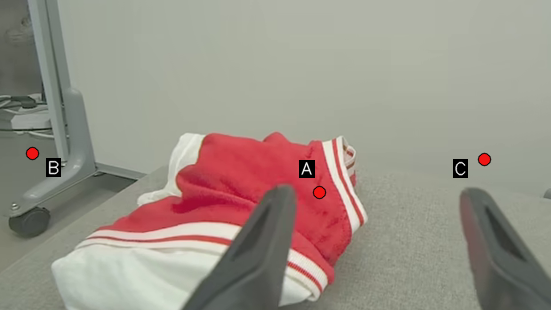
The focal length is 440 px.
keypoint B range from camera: 129.4cm
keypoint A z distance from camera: 26.9cm
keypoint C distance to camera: 69.5cm
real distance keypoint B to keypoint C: 113.7cm
